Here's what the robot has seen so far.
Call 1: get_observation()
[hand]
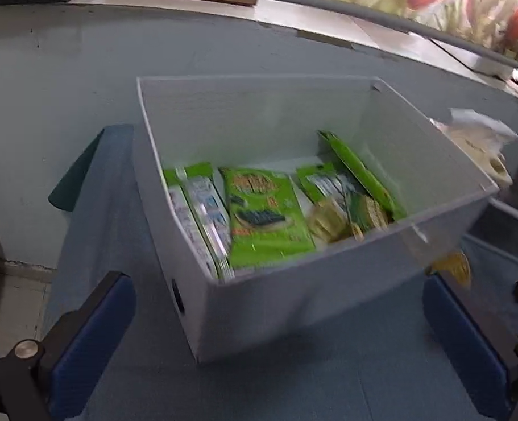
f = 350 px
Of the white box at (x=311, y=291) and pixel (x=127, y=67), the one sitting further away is pixel (x=127, y=67).
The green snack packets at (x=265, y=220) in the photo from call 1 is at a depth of 12.9 in.
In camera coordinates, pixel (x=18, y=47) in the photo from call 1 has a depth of 15.7 in.
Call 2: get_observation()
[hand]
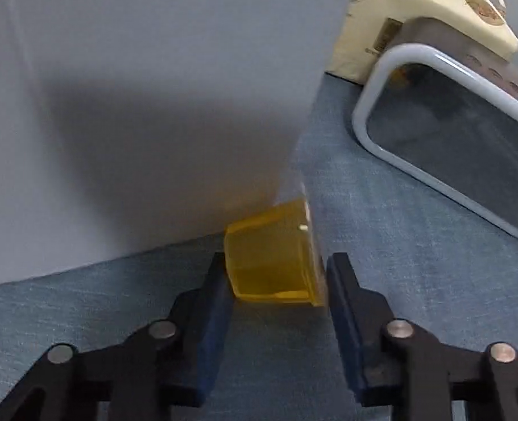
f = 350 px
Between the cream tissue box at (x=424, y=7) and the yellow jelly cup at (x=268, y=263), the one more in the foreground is the yellow jelly cup.
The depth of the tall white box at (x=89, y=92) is 2.3 in.
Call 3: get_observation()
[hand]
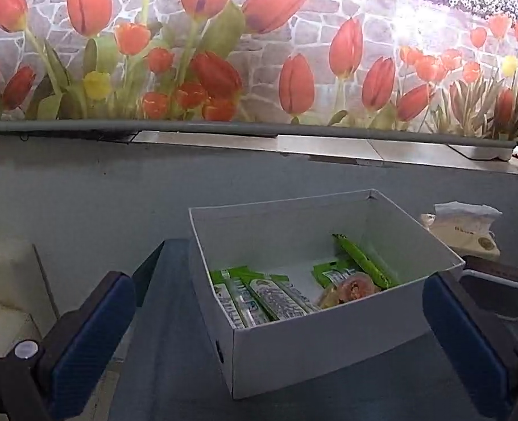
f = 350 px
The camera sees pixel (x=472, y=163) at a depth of 26.2 in.
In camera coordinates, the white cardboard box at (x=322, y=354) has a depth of 13.3 in.
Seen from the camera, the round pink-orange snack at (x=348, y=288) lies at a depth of 17.5 in.
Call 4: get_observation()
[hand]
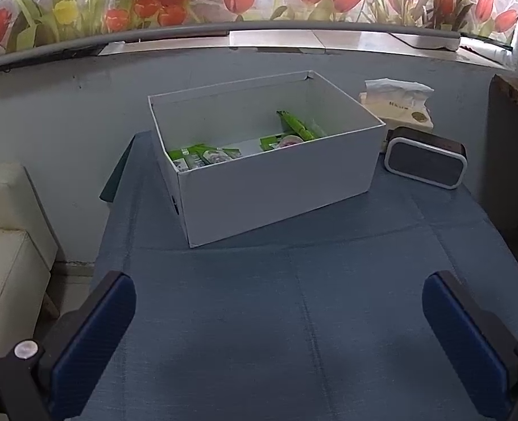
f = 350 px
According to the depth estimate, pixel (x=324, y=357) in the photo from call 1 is 10.4 in from the camera.
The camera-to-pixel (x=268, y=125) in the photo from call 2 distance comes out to 3.5 in.
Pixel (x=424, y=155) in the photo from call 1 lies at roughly 14.0 in from the camera.
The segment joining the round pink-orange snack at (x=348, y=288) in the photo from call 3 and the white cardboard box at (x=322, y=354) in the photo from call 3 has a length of 5.1 in.
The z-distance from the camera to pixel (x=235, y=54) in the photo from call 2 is 2.6 in.
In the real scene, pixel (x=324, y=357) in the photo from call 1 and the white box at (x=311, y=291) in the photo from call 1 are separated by 3.3 in, point to point.
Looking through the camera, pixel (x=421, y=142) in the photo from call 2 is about 6.1 in away.
